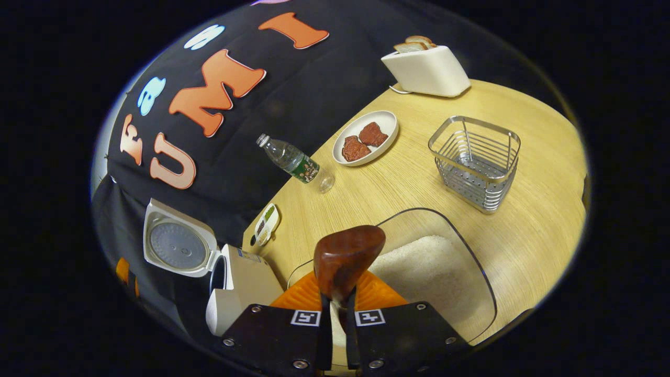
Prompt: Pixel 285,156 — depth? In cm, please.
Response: about 34.4 cm

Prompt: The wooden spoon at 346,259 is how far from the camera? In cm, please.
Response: about 7.4 cm

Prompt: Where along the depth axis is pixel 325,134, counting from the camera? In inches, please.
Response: about 25.2 in

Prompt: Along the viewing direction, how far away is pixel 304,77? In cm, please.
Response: about 47.0 cm

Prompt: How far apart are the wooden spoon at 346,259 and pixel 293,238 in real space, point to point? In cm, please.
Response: about 39.8 cm

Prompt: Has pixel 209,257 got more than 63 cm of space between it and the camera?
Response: no

